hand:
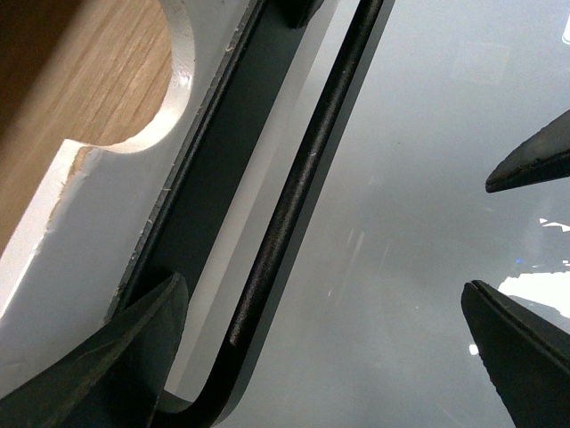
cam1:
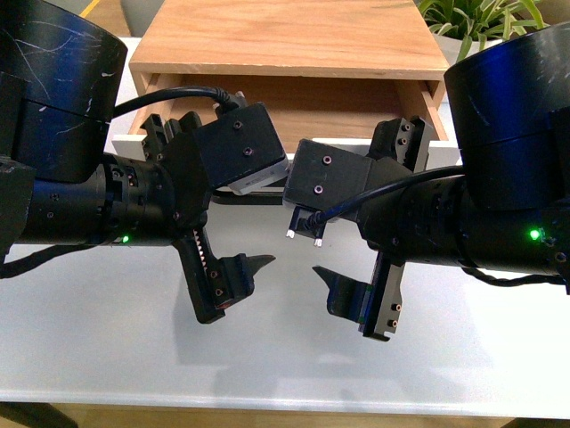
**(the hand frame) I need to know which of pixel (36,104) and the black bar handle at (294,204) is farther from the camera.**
I think pixel (36,104).

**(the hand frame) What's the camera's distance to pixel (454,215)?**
Roughly 245 millimeters.

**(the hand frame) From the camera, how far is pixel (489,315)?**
Pixel (489,315) sits about 87 millimeters away.

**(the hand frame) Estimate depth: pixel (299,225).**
Around 93 millimeters.

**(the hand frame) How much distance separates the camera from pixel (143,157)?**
Pixel (143,157) sits about 84 millimeters away.

